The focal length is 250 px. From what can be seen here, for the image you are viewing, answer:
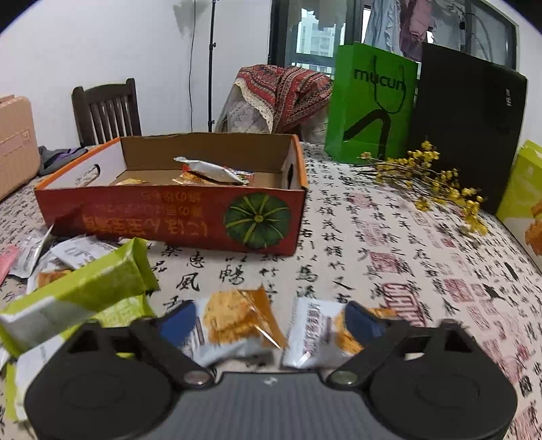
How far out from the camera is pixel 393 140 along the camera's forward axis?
1.592 ft

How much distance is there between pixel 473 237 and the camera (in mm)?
309

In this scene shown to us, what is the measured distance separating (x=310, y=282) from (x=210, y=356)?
0.365ft

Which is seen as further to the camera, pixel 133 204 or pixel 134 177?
pixel 134 177

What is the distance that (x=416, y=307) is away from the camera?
0.197m

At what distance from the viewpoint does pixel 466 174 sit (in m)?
0.398

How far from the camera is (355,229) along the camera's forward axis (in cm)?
29.5

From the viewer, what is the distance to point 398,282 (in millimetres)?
223

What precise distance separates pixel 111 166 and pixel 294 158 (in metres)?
0.322

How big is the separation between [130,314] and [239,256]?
0.118 m

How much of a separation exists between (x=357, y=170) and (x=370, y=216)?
0.638ft

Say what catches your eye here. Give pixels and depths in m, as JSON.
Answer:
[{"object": "silver packet", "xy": [210, 169], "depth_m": 0.257}, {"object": "cracker packet", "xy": [233, 325], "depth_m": 0.156}]

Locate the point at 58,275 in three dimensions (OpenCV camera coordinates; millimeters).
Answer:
(-194, 28, 167)

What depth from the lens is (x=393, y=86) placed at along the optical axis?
1.328ft

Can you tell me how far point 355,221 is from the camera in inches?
12.14

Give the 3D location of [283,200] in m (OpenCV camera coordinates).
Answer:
(0.009, -0.037, 0.207)

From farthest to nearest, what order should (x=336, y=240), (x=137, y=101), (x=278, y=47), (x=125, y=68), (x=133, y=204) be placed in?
(x=278, y=47)
(x=137, y=101)
(x=125, y=68)
(x=336, y=240)
(x=133, y=204)

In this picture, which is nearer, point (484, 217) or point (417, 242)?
point (417, 242)
